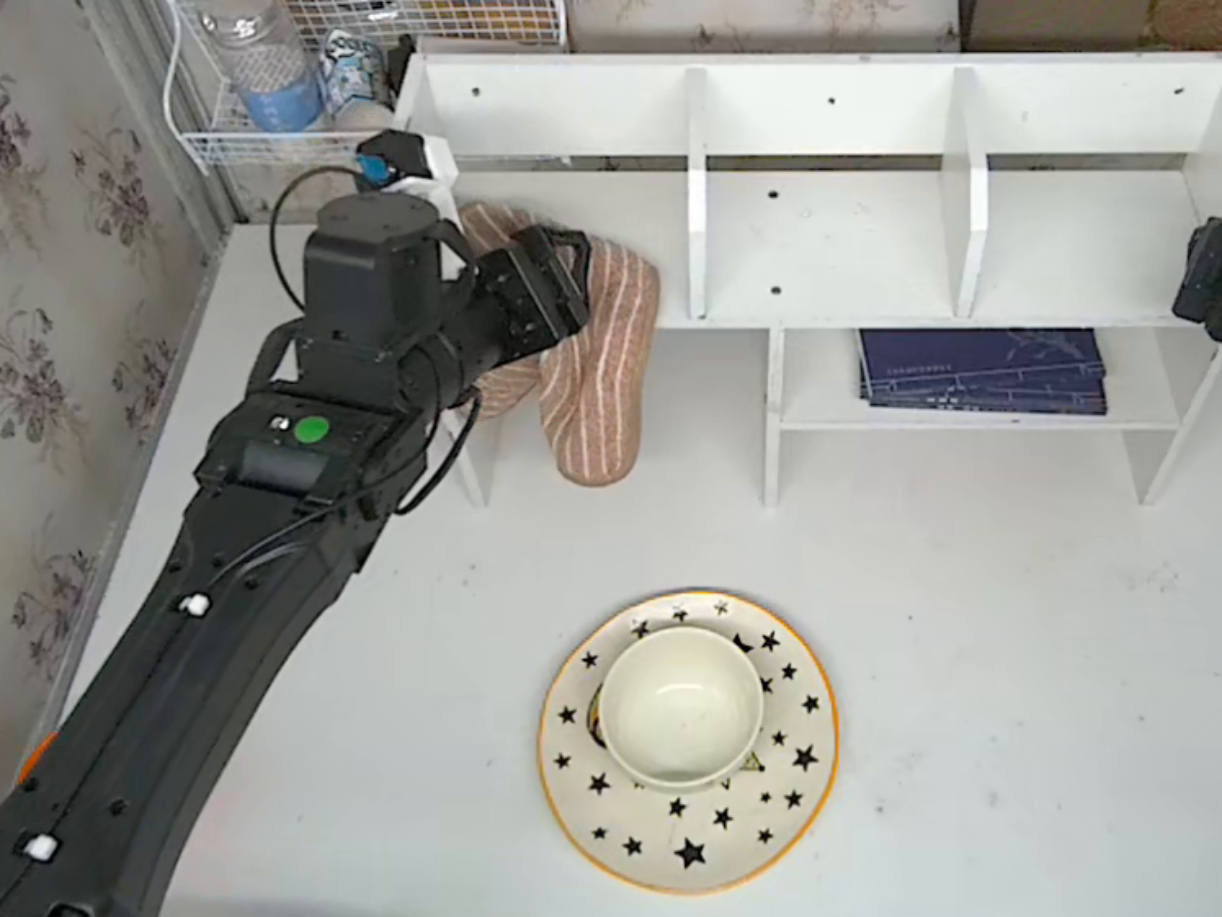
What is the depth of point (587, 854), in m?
0.813
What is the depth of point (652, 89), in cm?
83.4
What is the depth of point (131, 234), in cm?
110.3
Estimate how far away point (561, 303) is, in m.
0.691
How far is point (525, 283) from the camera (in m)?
0.667
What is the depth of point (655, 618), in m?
0.923
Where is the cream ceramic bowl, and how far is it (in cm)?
(680, 705), 87.2 cm
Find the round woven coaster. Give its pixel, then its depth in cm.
(1221, 0), 98.9 cm
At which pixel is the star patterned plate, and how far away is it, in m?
(744, 827), 0.824 m
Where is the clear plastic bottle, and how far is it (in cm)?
(270, 76), 92.4 cm
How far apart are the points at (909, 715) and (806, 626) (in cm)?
10.2
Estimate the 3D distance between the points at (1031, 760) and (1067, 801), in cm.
3.7
